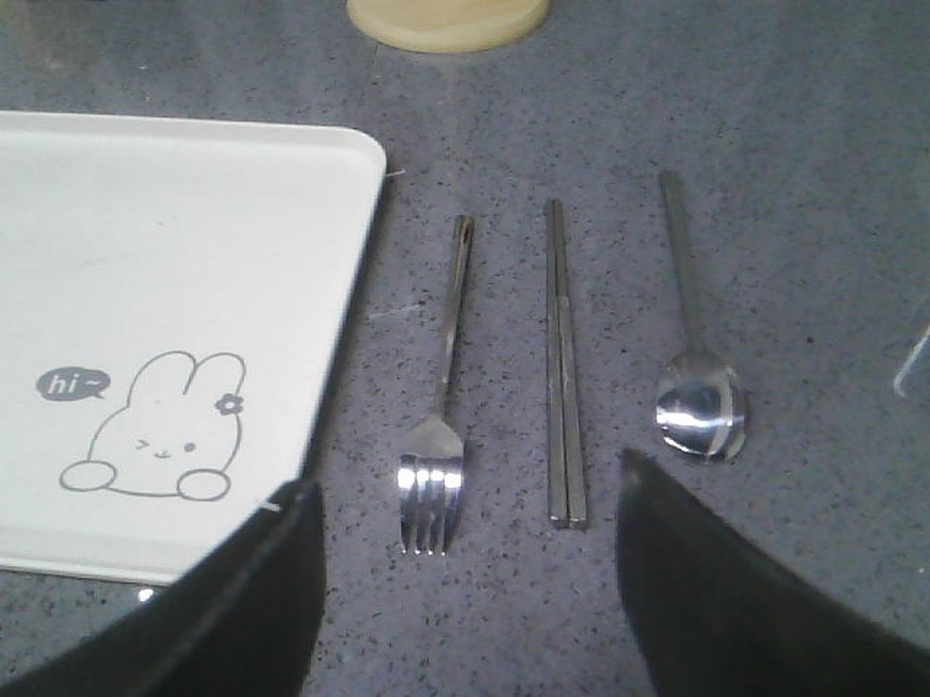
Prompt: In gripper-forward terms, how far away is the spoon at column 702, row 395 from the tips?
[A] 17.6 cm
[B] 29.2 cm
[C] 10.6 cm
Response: [A] 17.6 cm

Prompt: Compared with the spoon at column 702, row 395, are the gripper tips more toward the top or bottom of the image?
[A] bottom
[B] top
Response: [A] bottom

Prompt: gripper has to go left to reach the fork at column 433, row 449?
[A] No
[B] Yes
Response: [B] Yes

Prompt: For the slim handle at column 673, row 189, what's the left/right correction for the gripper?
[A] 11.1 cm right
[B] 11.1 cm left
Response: [A] 11.1 cm right

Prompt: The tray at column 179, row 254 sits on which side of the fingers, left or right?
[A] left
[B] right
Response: [A] left

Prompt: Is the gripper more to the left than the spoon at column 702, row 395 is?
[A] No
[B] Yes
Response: [B] Yes

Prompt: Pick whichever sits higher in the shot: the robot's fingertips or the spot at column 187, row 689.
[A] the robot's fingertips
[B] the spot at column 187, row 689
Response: [A] the robot's fingertips

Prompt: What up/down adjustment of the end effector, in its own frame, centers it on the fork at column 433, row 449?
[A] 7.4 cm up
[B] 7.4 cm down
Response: [B] 7.4 cm down

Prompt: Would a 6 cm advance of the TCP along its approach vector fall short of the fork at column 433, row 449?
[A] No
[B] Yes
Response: [B] Yes

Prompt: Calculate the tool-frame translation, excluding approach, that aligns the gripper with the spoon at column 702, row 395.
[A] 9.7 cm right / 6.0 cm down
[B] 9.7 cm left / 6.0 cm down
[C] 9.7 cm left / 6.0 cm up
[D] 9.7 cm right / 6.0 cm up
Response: [A] 9.7 cm right / 6.0 cm down

